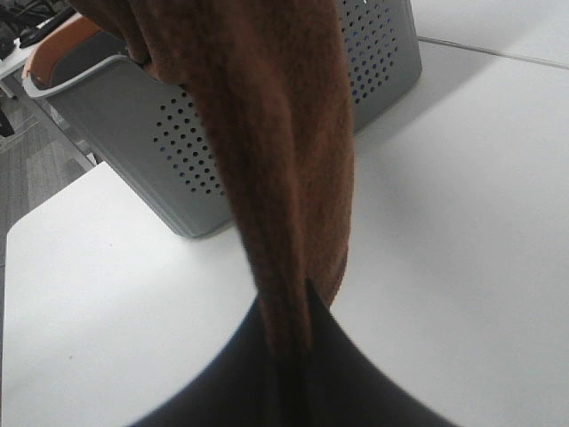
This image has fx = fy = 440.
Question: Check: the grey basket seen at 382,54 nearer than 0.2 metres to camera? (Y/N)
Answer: N

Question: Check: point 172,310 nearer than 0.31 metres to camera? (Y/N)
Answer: N

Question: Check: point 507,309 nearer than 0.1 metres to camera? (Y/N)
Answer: N

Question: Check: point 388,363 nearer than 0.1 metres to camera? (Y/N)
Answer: N

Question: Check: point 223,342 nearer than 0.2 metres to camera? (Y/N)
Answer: N

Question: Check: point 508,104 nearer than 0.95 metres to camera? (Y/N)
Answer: Y

